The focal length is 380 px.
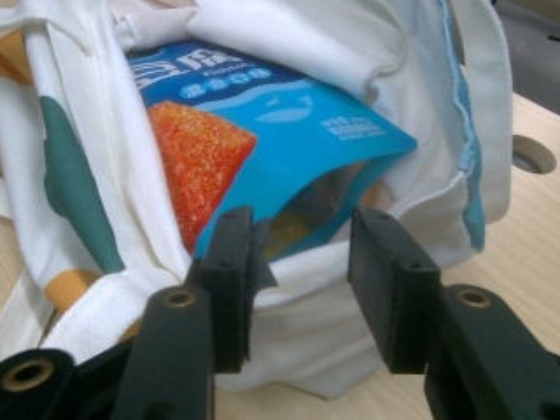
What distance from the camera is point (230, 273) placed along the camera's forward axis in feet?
0.244

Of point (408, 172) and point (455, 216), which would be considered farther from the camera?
point (408, 172)

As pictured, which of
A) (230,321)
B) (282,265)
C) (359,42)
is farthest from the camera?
(359,42)

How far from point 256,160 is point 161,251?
0.184 ft

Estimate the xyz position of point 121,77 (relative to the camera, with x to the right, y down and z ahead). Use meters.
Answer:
(-0.086, -0.072, 0.202)

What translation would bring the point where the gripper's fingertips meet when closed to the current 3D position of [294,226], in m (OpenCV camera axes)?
(0.003, 0.001, 0.099)

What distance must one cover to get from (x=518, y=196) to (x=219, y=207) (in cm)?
26.6

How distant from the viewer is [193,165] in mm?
176

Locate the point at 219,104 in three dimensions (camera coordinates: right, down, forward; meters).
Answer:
(-0.032, -0.056, 0.199)

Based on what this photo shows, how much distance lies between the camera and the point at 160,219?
15.1 cm

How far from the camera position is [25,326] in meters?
0.199

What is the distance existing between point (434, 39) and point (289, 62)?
0.086m

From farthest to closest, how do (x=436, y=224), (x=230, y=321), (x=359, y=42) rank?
(x=359, y=42) → (x=436, y=224) → (x=230, y=321)

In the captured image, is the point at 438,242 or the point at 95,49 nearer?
the point at 438,242

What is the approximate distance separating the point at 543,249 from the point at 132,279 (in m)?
0.290

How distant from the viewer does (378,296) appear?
0.273 feet

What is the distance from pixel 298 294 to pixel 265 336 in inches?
1.12

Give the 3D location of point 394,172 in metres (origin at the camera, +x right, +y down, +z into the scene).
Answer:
(0.059, -0.019, 0.199)

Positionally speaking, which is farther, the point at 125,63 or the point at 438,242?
the point at 125,63

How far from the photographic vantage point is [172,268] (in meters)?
0.140

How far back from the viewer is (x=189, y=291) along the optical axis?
72 mm

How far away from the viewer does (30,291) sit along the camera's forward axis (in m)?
0.206

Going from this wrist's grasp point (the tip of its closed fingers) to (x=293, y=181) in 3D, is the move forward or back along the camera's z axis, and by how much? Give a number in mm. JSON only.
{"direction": "forward", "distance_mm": 43}

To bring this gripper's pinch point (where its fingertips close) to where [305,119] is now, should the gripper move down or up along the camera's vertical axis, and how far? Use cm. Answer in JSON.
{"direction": "up", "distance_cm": 5.4}

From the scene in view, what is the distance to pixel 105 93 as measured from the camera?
0.194 metres

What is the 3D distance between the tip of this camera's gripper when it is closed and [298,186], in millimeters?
45

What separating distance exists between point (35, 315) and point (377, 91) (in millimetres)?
227
